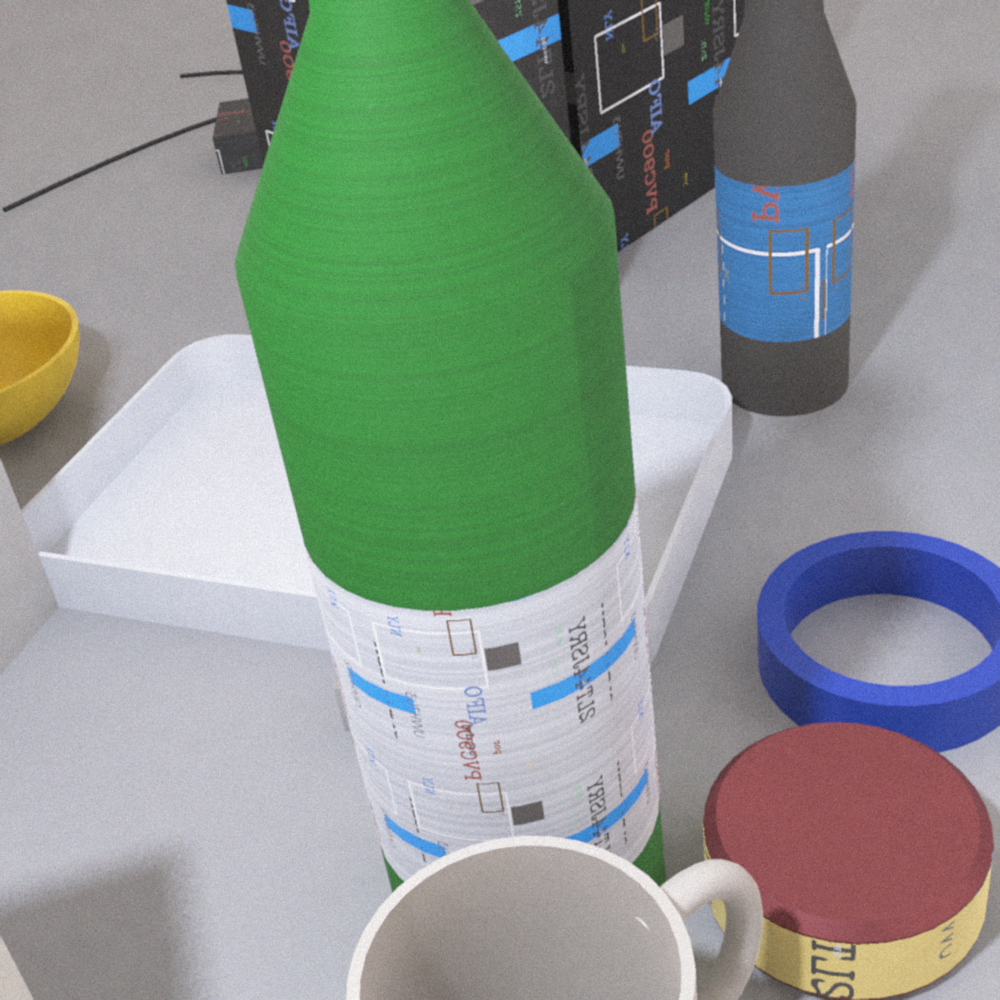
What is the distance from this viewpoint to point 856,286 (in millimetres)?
755

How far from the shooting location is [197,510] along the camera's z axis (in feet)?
2.147

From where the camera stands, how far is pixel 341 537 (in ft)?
1.110

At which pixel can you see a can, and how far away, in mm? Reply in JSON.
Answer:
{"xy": [854, 857], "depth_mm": 415}

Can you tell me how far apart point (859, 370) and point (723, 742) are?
255 mm

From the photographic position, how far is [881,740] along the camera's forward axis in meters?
0.450

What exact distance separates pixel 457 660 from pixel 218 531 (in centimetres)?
31.4

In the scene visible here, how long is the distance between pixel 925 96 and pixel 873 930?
2.290ft

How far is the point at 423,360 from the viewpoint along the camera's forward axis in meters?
0.299

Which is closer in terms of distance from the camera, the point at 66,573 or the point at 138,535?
the point at 66,573

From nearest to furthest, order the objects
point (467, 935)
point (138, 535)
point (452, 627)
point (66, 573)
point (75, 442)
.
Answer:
point (452, 627)
point (467, 935)
point (66, 573)
point (138, 535)
point (75, 442)

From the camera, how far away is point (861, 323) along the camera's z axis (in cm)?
72.4

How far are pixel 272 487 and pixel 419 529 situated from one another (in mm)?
348

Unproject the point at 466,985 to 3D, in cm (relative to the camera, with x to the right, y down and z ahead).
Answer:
(-0.9, 12.9, 38.1)

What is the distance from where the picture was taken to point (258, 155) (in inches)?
38.49

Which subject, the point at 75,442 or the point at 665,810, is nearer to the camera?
the point at 665,810

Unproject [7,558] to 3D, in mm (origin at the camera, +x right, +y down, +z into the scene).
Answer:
(-199, 24, 578)

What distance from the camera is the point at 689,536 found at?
1.895 feet
